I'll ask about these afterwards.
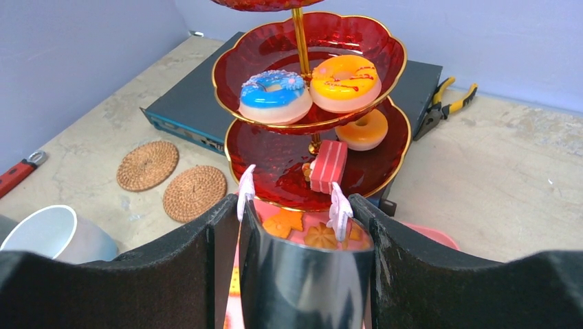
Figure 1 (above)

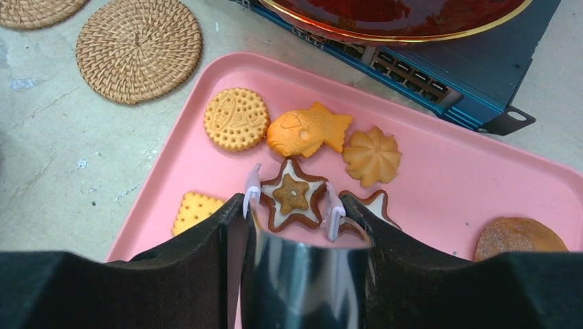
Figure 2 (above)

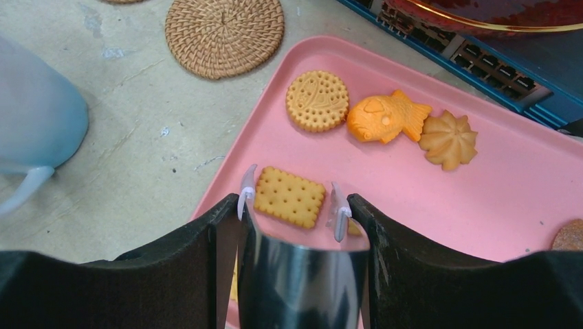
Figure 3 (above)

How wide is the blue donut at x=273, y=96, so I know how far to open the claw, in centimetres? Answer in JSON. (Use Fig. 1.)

{"answer_cm": 6.6}

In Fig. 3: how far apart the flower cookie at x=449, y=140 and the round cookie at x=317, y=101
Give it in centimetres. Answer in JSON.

{"answer_cm": 9.9}

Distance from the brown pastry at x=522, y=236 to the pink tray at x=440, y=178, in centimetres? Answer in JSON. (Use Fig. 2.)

{"answer_cm": 6.1}

